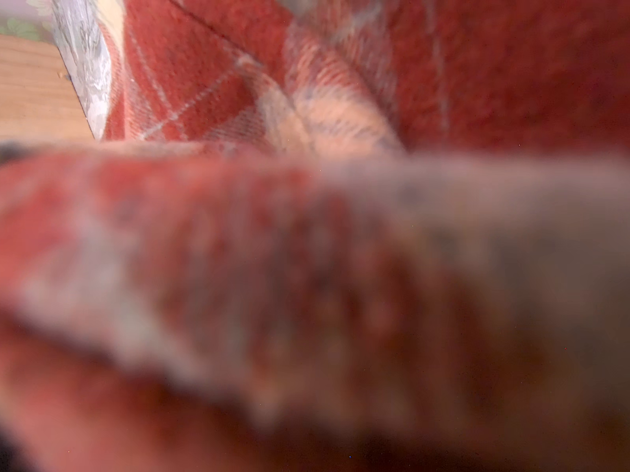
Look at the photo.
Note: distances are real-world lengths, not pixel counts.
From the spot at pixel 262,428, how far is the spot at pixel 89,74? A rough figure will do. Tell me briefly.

Close to 32 centimetres.

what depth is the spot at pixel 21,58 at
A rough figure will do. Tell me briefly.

Roughly 24 centimetres from the viewpoint.

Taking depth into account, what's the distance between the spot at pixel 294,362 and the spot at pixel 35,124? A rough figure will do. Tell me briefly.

I get 33 centimetres.

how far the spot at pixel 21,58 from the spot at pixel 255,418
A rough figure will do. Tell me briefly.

That's roughly 40 centimetres.

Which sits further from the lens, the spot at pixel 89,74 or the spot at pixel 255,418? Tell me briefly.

The spot at pixel 89,74, it's more distant.

